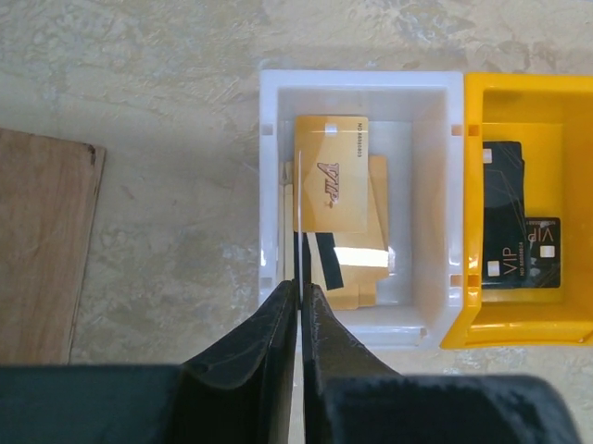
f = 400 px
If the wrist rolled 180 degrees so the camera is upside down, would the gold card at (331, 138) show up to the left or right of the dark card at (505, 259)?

right

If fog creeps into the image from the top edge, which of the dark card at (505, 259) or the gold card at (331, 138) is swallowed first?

the gold card

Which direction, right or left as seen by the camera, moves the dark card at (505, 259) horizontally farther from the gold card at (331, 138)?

right

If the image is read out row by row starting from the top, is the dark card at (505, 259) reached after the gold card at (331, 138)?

yes

